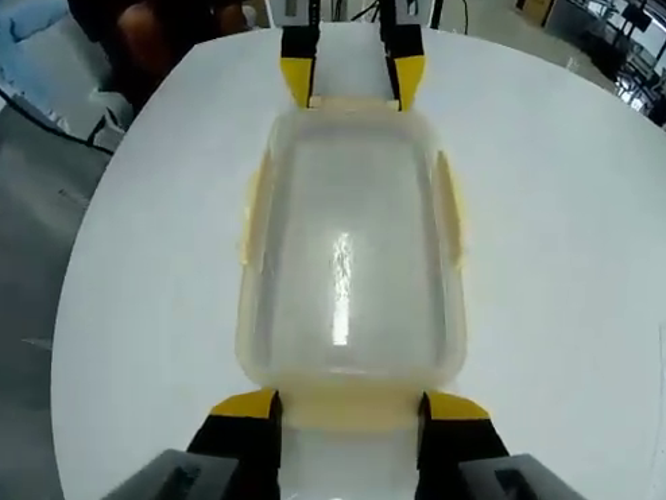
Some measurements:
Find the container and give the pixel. 345,247
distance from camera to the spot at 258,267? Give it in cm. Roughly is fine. 15 cm.
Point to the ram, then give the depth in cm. No ram visible.
